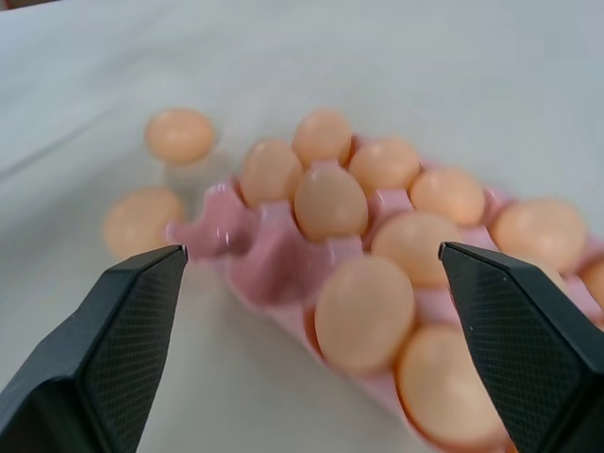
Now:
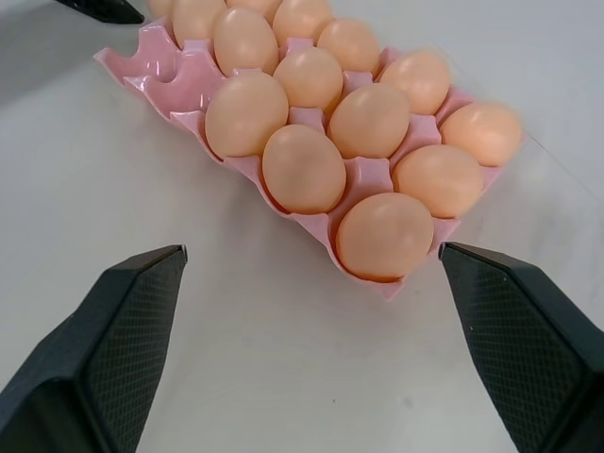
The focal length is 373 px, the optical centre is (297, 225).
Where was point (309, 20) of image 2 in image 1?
[396, 167]
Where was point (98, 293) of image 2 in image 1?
on the gripper
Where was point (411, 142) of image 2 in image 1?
hidden
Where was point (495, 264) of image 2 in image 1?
on the gripper
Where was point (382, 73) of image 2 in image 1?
[492, 222]
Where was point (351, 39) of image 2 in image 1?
[455, 190]
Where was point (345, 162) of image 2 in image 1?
hidden
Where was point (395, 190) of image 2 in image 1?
hidden
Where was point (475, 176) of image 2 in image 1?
out of view
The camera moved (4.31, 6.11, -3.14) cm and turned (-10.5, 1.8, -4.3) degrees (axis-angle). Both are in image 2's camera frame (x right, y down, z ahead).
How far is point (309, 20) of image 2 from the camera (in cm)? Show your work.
In image 1: (396, 167)
Lens distortion: small
Without the rotation = (396, 167) rotated by (10.5, -1.8, 4.3) degrees = (395, 103)
Parallax in x = 395 - 309 = 86 px
Pixels from centre = 395 - 297 = 98 px
Depth = (focal length · move right - pixels from centre · move ahead) / parallax = (373 · 4.31 - 98 · (-3.14)) / 86 = (1607.63 - (-307.72)) / 86 = 1915.35 / 86 = 22.3 cm
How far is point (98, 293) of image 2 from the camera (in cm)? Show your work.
In image 1: it moves with the camera, so can't triangulate
Depth ≈ 6.7 cm
